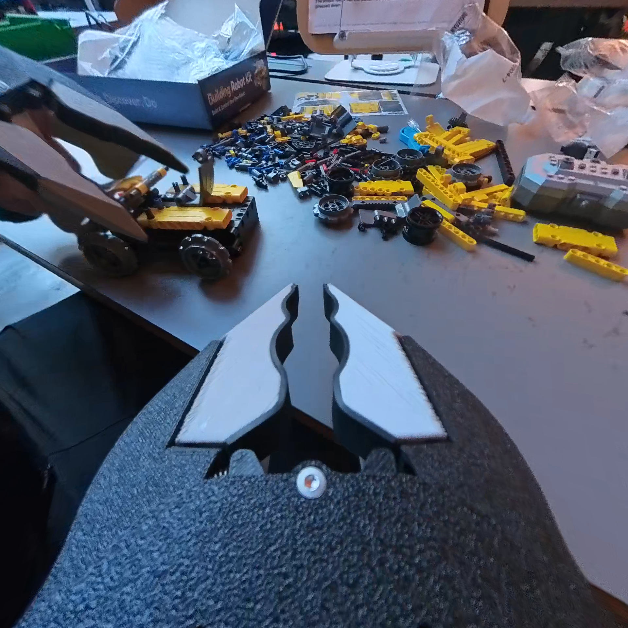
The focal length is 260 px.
The image puts the spot at pixel x=234, y=29 at a depth of 42.0 centimetres.
In camera coordinates, the spot at pixel x=521, y=409 has a depth of 15.1 centimetres.
The distance of the spot at pixel x=441, y=204 from the spot at pixel x=234, y=29 is about 45.6 centimetres.
The spot at pixel x=106, y=119 and the spot at pixel x=16, y=142 are 7.4 centimetres apart.
The depth of the spot at pixel x=16, y=142 is 16.5 centimetres.
Between the spot at pixel x=346, y=525 and the spot at pixel x=521, y=409, the distance is 15.6 centimetres.
From the lens, the spot at pixel x=106, y=119 is about 21.5 centimetres away.
